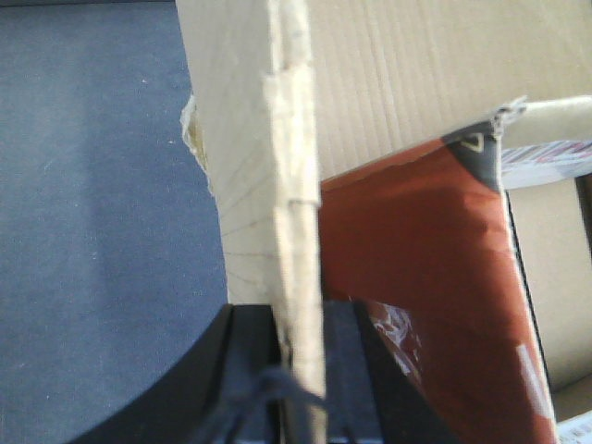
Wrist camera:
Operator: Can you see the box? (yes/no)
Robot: yes
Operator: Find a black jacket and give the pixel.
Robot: I can't tell, because I don't see any black jacket.
